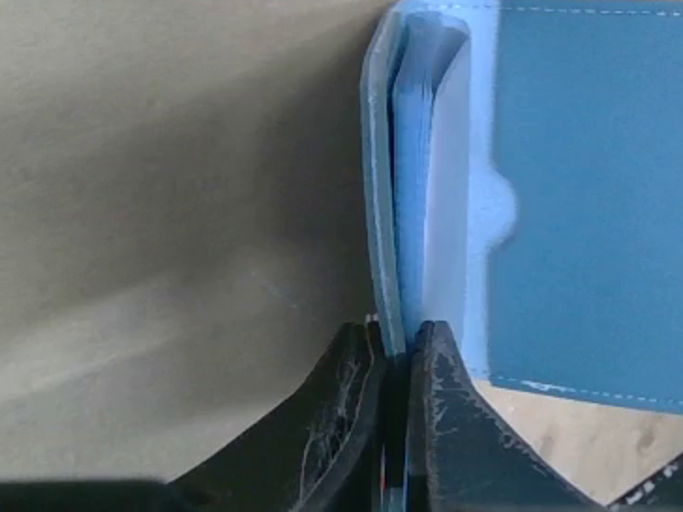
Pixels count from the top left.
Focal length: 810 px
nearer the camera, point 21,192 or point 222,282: point 21,192
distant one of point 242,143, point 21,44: point 242,143
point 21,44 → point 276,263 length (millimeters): 70
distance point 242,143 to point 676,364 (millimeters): 116
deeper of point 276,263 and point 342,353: point 276,263
